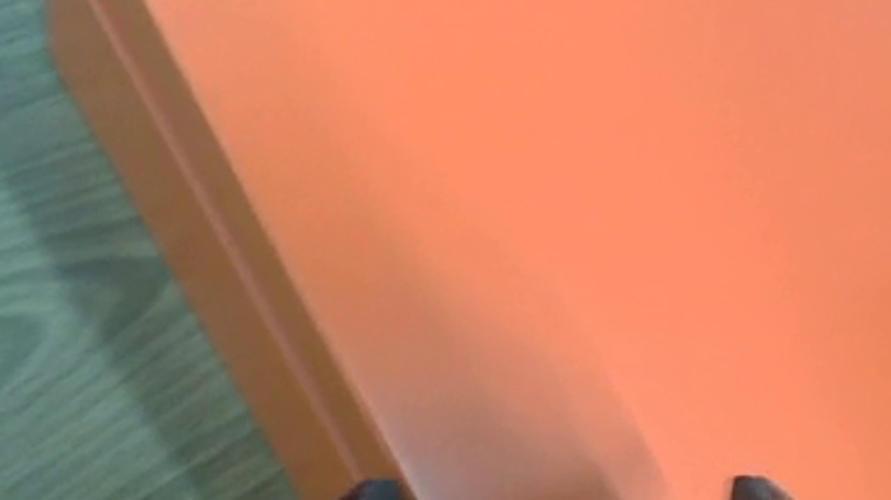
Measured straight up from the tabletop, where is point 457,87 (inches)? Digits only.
2.9
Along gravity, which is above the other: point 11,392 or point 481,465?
point 481,465
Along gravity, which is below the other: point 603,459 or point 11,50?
point 11,50
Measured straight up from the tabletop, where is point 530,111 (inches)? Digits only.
2.9
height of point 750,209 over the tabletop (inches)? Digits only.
2.8
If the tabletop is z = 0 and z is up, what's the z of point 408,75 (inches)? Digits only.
2.9
